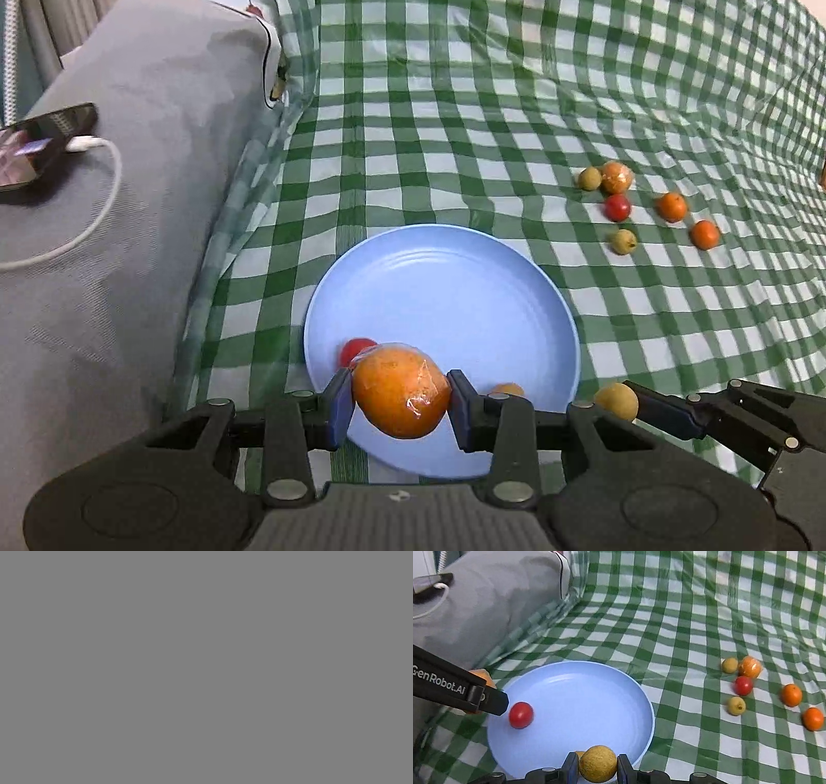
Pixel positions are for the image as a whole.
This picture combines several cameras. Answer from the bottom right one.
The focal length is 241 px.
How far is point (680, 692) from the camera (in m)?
0.334
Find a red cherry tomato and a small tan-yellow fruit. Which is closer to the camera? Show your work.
Red cherry tomato: at (520, 715), depth ~ 27.8 cm
Small tan-yellow fruit: at (597, 764), depth ~ 13.2 cm
Comparison: 13.2 < 27.8
Answer: small tan-yellow fruit
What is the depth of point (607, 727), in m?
0.283
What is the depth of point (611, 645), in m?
0.401
